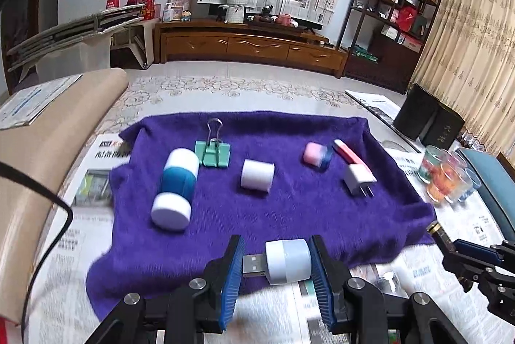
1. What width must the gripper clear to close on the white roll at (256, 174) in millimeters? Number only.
31
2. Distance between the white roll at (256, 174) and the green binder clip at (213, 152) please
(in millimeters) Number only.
62
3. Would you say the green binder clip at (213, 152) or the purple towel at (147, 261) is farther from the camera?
green binder clip
